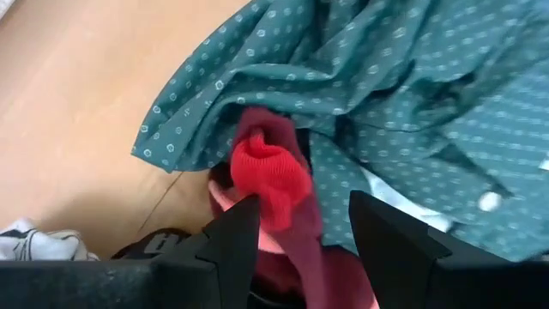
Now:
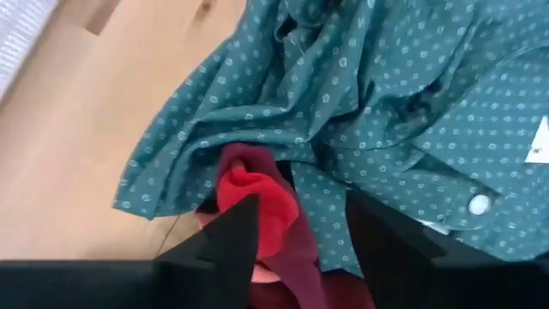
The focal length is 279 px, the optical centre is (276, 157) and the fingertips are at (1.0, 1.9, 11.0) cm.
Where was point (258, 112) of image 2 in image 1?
[300, 73]
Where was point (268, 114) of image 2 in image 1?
[311, 78]
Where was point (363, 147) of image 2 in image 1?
[390, 126]
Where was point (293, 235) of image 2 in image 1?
[301, 210]
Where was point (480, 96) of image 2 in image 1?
[514, 94]
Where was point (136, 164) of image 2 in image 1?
[159, 111]
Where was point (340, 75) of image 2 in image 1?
[393, 47]
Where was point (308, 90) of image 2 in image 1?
[352, 59]
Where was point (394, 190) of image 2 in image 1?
[408, 175]
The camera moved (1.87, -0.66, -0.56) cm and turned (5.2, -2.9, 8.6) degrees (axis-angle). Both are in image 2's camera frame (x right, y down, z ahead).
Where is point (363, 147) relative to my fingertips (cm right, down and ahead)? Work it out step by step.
Match in image 1: (390, 126)
Lens distortion: small
Corrected for the turn = (390, 126) rotated by (-5.2, 2.9, -8.6) degrees = (402, 133)
Disparity in x = 402 - 363 = 39 px
Pixels from centre = 402 - 276 = 126 px
Depth = (focal length * move right - pixels from centre * move ahead) / disparity = (279 * 1.87 - 126 * (-0.56)) / 39 = (521.73 - (-70.56)) / 39 = 592.29 / 39 = 15.2 cm
Right of the camera = (x - centre x) * depth / focal length = (363 - 276) * 15.2 / 279 = 4.7 cm
Down from the camera = (y - centre y) * depth / focal length = (147 - 157) * 15.2 / 279 = -0.5 cm
From the fingertips = (right, down, depth) - fingertips = (4.7, -0.5, 15.2) - (1.0, 1.9, 11.0) = (3.7, -2.4, 4.2) cm
Between the fingers? no
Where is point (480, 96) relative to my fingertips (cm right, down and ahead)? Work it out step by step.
Match in image 1: (514, 94)
Lens distortion: small
Corrected for the turn = (514, 94) rotated by (-5.2, 2.9, -8.6) degrees = (523, 81)
Disparity in x = 523 - 480 = 43 px
Pixels from centre = 523 - 276 = 247 px
Depth = (focal length * move right - pixels from centre * move ahead) / disparity = (279 * 1.87 - 247 * (-0.56)) / 43 = (521.73 - (-138.32)) / 43 = 660.05 / 43 = 15.3 cm
Right of the camera: about 11.4 cm
Down from the camera: about -3.4 cm
From the fingertips = (right, down, depth) - fingertips = (11.4, -3.4, 15.3) - (1.0, 1.9, 11.0) = (10.4, -5.3, 4.3) cm
Between the fingers? no
